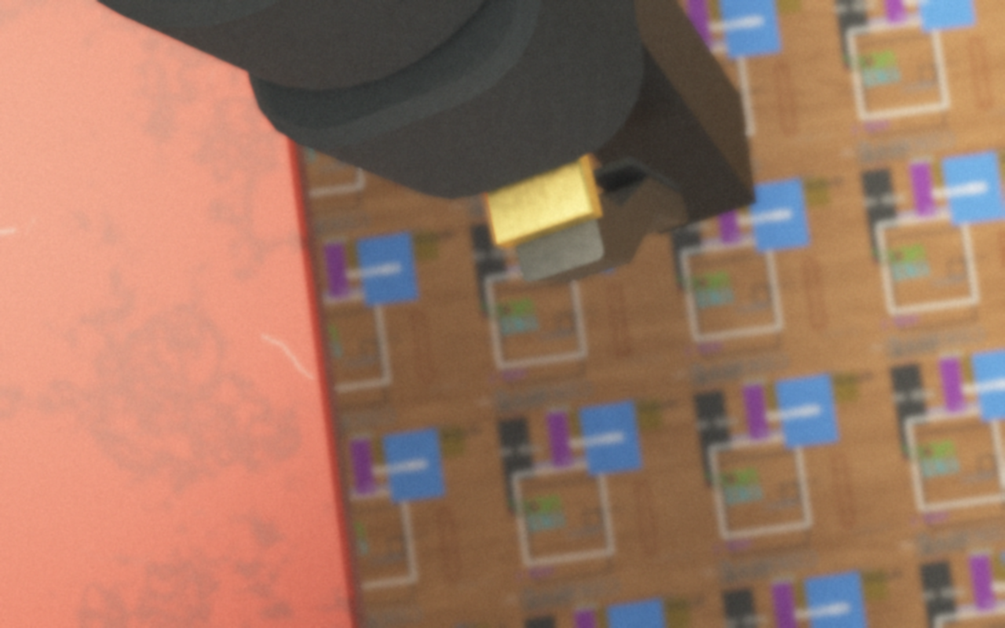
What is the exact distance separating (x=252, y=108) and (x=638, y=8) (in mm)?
159

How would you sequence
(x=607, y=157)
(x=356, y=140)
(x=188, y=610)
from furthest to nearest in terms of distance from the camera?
(x=188, y=610)
(x=607, y=157)
(x=356, y=140)

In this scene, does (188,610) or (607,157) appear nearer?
(607,157)

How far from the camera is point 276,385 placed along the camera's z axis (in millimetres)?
495

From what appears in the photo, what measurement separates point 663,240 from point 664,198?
0.946 metres

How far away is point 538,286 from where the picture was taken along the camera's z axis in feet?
4.334

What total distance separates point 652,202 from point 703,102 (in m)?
0.046

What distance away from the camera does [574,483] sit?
131.3 cm

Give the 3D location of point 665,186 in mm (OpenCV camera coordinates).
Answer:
(37, -29, 385)

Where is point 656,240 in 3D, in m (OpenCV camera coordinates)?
(0.119, -0.057, 1.323)

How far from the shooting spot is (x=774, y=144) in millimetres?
1326

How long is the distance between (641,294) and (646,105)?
932 mm

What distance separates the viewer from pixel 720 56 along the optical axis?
1330mm

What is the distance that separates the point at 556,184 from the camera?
32.2 cm

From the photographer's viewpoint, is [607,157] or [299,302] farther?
[299,302]

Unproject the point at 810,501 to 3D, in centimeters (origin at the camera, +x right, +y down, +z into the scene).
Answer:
(23.6, 14.3, 131.2)

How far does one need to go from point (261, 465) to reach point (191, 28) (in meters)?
0.260

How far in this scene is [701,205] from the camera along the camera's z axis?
1.397 feet

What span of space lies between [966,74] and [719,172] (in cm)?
97.6

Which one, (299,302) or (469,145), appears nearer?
(469,145)

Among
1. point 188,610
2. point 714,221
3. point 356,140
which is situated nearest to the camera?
point 356,140

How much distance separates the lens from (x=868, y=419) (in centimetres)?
131.5

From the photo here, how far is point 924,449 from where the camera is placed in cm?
131.4
